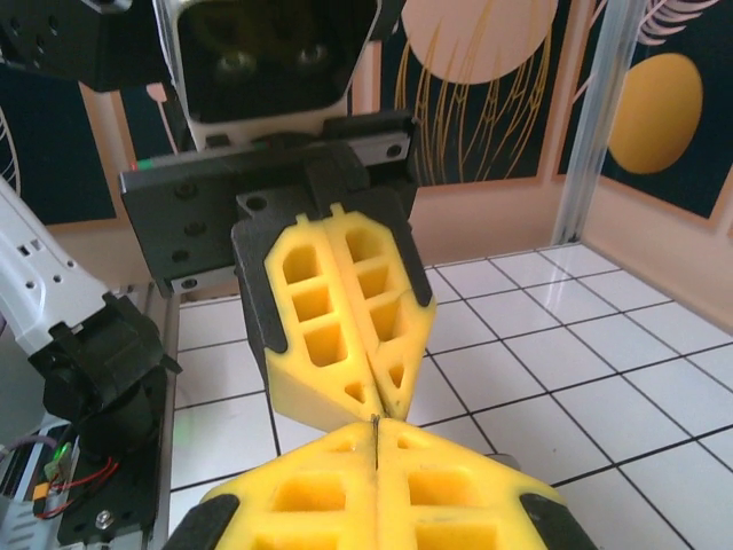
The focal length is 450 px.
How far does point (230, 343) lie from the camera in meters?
0.578

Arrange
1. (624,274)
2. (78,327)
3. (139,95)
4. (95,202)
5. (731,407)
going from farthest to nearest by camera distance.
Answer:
(624,274)
(95,202)
(139,95)
(731,407)
(78,327)

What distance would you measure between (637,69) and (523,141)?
199 mm

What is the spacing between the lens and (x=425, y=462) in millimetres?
72

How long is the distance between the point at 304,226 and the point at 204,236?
0.038 meters

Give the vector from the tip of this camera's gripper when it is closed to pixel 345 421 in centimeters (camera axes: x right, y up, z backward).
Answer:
(-0.8, -0.3, -2.8)

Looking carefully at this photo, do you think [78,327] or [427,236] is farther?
[427,236]

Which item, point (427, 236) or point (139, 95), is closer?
point (139, 95)

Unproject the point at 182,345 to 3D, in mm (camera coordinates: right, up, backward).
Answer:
(-233, -83, -573)

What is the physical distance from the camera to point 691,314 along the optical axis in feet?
2.099

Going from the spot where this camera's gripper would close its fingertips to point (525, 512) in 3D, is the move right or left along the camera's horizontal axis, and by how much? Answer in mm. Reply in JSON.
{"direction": "right", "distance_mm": 19}

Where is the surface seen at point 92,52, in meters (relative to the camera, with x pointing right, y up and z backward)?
(-0.115, 0.095, -0.187)

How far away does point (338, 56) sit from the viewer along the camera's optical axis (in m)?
0.120

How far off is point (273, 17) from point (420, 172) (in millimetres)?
668

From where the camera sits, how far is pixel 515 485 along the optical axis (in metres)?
0.065

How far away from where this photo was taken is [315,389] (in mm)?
116

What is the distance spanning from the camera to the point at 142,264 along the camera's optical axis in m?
0.688

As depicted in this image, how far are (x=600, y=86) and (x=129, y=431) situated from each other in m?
0.843

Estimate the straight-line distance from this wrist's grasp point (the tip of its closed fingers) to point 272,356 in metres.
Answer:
0.038

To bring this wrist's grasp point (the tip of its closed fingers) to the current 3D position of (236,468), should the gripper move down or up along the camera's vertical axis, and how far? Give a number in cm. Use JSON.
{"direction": "down", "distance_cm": 14.1}

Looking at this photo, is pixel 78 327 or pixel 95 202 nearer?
pixel 78 327

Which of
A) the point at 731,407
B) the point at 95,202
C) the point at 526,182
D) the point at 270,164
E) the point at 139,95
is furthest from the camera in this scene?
the point at 526,182

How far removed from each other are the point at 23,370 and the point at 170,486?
271mm

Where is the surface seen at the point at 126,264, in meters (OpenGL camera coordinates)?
(-0.362, 0.024, -0.679)

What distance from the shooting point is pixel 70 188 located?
608 mm

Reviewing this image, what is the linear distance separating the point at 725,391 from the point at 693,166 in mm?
338

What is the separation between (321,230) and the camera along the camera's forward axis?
132 millimetres
